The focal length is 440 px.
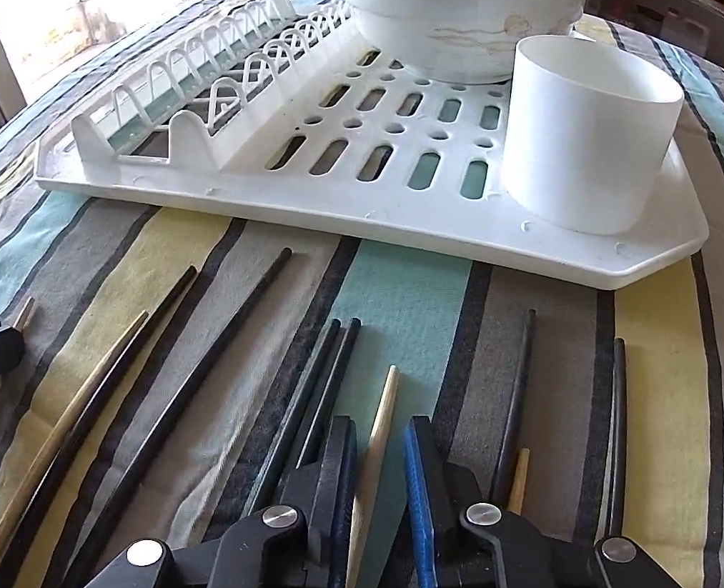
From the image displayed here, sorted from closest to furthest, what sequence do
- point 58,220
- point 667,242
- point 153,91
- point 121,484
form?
point 121,484 < point 667,242 < point 58,220 < point 153,91

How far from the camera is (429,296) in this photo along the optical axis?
6.12 inches

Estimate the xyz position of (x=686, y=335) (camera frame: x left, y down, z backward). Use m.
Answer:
(-0.128, 0.014, -0.140)

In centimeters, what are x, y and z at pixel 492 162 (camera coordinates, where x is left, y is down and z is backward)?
(-6.0, -6.1, -19.1)

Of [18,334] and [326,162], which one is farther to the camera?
[326,162]

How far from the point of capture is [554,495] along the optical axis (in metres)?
0.111

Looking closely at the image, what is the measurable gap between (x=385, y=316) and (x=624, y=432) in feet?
0.297

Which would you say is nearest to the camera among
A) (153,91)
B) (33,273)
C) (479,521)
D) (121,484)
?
(479,521)

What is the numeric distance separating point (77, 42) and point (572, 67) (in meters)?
4.008

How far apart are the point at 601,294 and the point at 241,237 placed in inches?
5.80

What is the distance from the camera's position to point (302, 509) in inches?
3.19

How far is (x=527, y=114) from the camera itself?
14.2cm

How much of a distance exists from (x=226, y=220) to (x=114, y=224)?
0.063 metres

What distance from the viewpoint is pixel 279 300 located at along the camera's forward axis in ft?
0.520

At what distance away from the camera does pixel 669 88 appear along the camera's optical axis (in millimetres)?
126

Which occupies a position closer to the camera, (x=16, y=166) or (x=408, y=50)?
(x=408, y=50)

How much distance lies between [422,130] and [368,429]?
6.01 inches

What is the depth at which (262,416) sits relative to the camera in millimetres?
132

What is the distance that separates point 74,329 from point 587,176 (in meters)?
0.208

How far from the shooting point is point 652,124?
0.116m

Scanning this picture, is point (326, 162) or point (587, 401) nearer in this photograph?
point (587, 401)

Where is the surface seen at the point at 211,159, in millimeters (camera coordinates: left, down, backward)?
(70, -63, -192)

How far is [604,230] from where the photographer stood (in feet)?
0.495
